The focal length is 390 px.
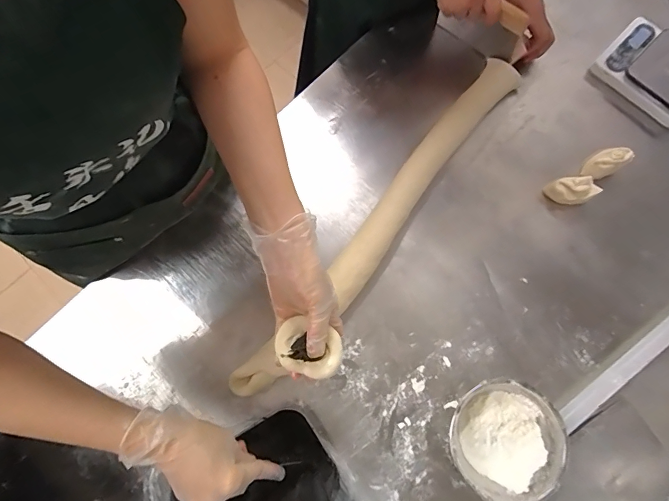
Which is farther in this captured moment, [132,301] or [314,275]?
[132,301]

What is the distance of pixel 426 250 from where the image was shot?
2.008 ft

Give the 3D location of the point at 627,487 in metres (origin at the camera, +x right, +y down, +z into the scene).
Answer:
(0.421, 0.340, 0.563)

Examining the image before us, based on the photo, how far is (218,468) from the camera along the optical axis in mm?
386

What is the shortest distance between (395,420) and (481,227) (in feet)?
1.065

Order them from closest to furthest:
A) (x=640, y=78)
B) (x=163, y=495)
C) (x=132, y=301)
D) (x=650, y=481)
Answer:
(x=163, y=495) → (x=650, y=481) → (x=640, y=78) → (x=132, y=301)

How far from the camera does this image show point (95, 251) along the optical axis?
52.1 centimetres

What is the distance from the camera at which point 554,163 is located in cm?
65.7

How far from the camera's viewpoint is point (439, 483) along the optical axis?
531mm

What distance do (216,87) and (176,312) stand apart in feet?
1.917

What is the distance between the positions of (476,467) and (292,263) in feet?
1.274

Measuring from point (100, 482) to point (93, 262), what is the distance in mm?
297

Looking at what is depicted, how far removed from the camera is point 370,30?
0.707 m

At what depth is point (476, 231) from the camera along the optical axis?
63.0cm

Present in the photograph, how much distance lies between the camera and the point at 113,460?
54.1cm

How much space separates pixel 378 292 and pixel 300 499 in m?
0.286

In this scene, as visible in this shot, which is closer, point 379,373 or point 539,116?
point 379,373

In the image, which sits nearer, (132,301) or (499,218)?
(499,218)

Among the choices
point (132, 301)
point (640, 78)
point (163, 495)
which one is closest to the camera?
point (163, 495)

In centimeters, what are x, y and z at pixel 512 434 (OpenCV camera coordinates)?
(24.4, 25.2, 53.9)

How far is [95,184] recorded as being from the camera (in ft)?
1.161

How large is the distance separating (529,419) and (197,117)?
1.939 feet

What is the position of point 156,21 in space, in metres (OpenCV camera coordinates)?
(-0.122, -0.157, 0.269)
